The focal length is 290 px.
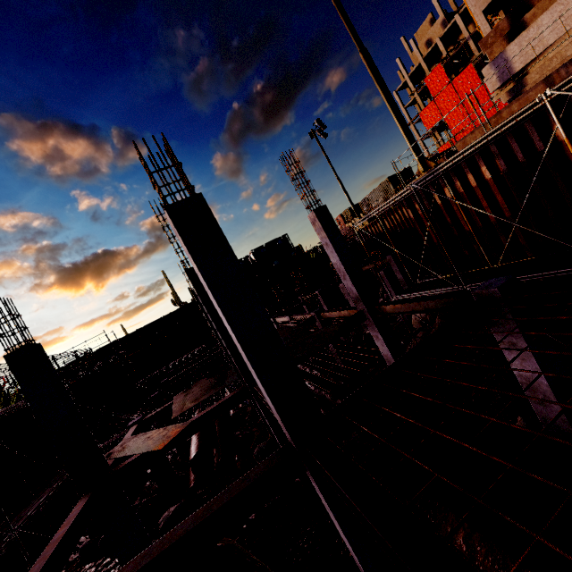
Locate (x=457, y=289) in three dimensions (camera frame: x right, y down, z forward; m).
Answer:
(6.08, 0.11, 10.16)

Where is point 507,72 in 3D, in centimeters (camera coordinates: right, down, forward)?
(781, -752, 1009)

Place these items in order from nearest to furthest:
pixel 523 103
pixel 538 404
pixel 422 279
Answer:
pixel 538 404, pixel 523 103, pixel 422 279

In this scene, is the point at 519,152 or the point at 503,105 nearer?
the point at 519,152

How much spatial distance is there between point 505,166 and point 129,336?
35.3m

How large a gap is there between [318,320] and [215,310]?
7.49 metres

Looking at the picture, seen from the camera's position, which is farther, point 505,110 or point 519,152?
point 505,110

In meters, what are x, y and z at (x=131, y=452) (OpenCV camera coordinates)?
(-4.64, 5.02, 8.61)

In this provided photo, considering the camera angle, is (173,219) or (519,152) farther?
(519,152)

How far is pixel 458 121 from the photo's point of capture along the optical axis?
170 feet

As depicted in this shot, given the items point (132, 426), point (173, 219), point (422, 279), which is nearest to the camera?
point (173, 219)

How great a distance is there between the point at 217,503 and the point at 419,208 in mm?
11989

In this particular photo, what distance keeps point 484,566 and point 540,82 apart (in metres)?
12.1

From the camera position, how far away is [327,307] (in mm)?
26422

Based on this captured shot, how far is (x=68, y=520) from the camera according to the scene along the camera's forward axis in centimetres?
629

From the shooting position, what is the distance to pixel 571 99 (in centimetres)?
684

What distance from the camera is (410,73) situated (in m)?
57.3

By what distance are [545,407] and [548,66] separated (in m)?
10.6

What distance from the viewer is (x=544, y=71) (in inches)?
369

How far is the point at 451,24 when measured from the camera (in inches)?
1893

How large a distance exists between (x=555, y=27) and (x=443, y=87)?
54.7 meters

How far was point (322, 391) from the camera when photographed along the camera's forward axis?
1123 cm

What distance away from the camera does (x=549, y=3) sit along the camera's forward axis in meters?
8.95
